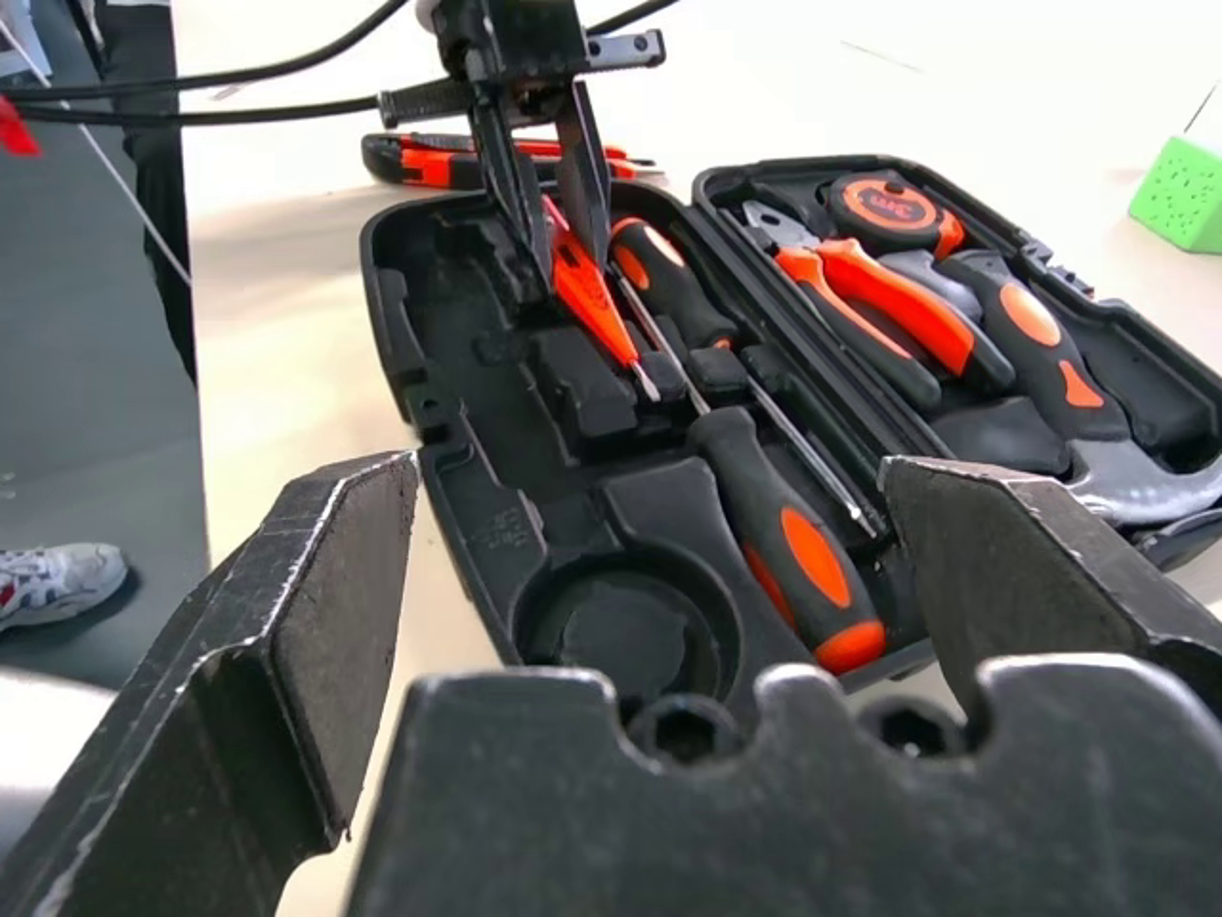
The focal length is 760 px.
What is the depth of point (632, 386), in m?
0.253
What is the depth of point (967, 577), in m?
0.081
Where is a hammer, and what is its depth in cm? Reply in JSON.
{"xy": [1121, 486], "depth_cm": 23.0}
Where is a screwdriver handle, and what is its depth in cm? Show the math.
Location: (799, 562)
Opposite edges: (700, 419), (867, 661)
Apparent span = √((867 − 700)² + (661 − 419)²) = 294 px
Physical span ≈ 8.6 cm
Depth = focal length × physical span ÷ apparent span = 760 × 8.6 ÷ 294 = 22.2 cm
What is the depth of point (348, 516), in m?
0.075
